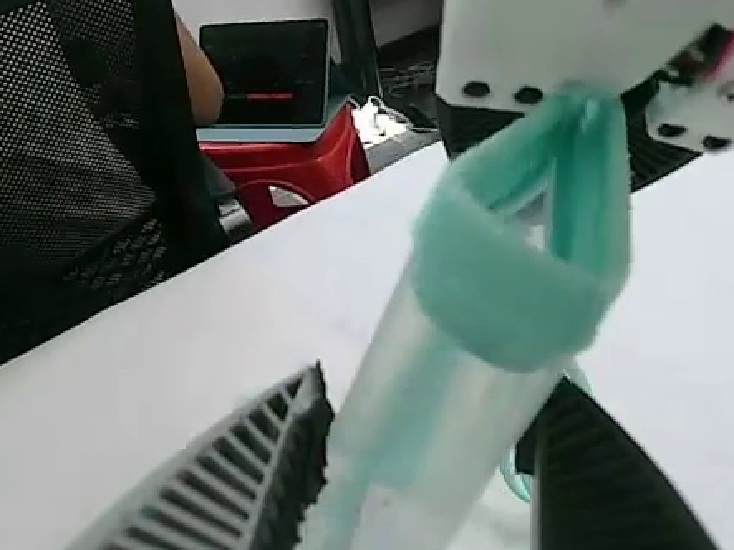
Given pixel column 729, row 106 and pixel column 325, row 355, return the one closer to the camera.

Pixel column 729, row 106.

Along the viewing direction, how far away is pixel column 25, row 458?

344 mm.

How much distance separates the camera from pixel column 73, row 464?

338 mm.

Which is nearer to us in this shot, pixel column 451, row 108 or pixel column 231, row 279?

Pixel column 451, row 108.

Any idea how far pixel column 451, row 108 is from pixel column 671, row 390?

214 mm.

